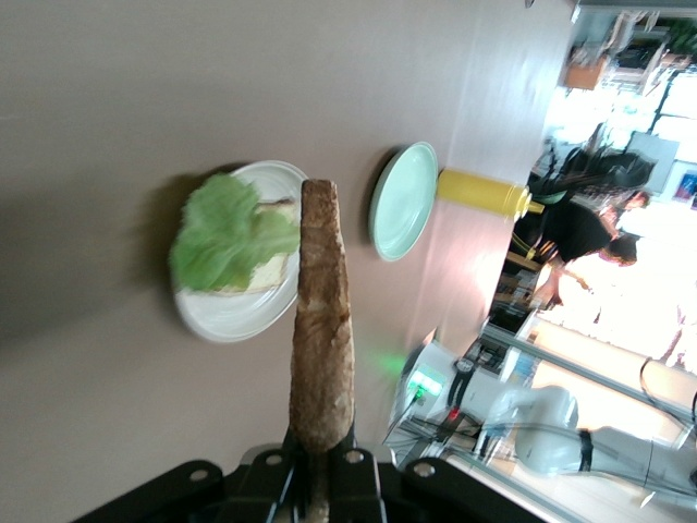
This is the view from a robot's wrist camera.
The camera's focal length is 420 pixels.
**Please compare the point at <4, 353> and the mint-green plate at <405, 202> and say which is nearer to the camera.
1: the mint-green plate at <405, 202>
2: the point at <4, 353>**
2

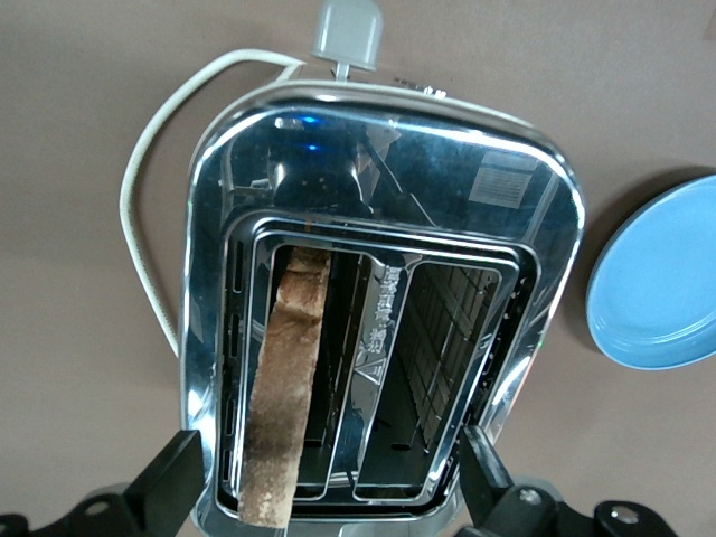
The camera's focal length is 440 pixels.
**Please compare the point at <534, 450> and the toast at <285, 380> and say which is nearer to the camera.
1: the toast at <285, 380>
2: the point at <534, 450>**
1

